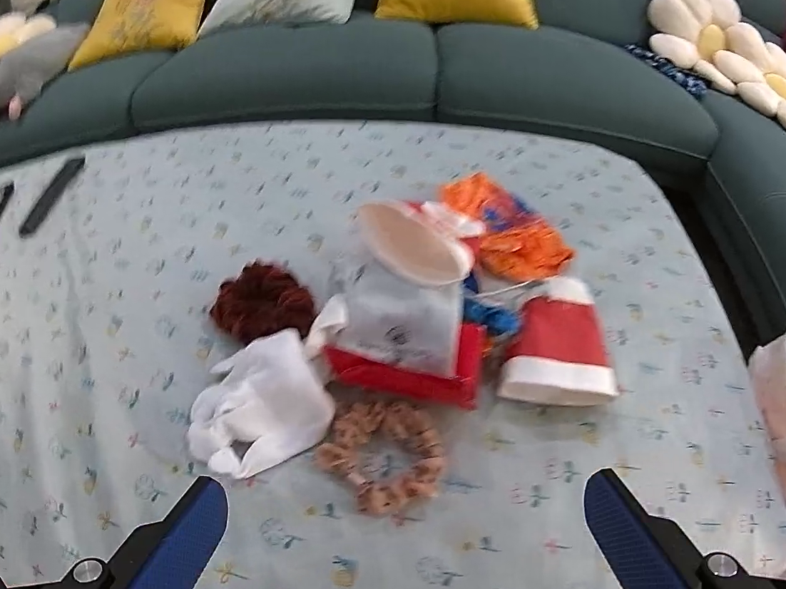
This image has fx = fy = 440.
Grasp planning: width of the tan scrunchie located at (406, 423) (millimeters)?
67 mm

